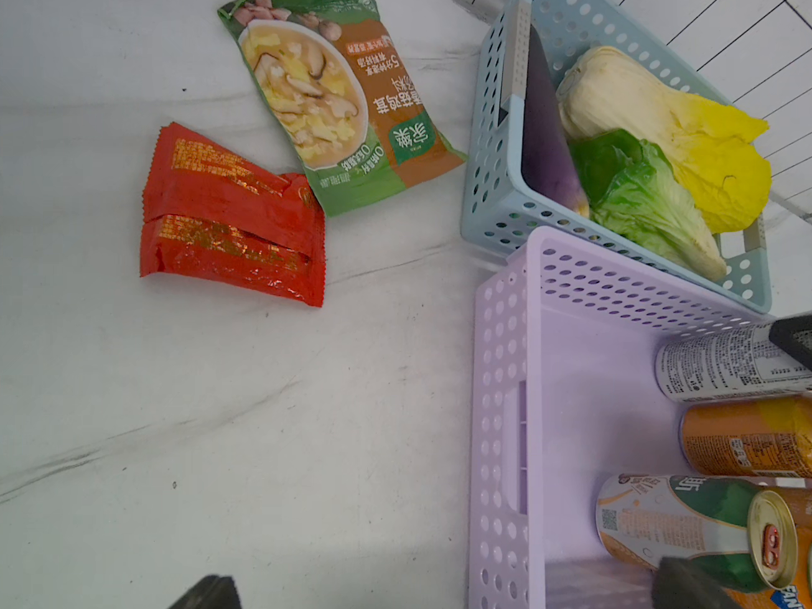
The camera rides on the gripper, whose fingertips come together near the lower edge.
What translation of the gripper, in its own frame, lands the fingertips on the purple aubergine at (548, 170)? Right 10.0cm, up 5.9cm, forward 27.6cm
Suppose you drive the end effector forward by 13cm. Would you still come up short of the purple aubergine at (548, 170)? Yes
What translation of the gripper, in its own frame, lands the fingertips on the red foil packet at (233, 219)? Left 10.2cm, up 4.4cm, forward 17.8cm
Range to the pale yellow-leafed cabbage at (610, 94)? Approx. 34.2cm
